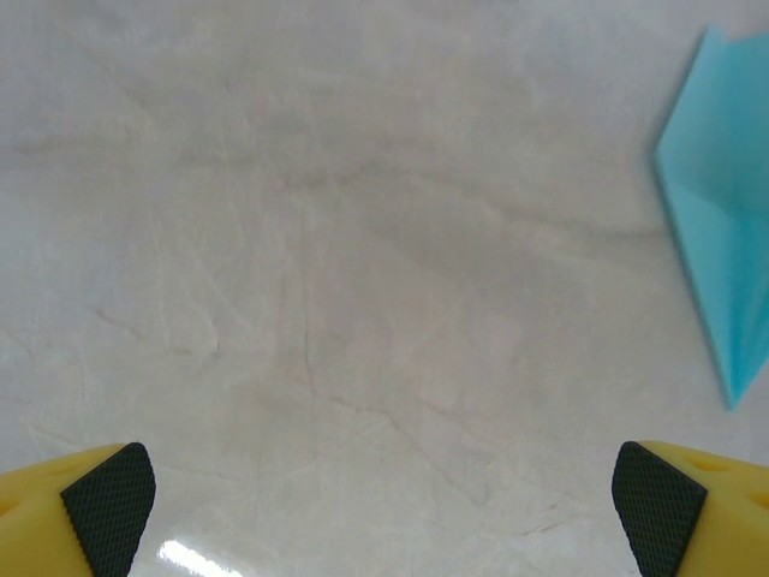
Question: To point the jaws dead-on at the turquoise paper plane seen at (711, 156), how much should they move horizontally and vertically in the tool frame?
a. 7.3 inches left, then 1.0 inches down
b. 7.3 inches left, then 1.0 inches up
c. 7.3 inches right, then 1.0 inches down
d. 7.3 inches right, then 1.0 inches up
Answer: d

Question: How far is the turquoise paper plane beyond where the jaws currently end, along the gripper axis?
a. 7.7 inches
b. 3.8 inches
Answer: a

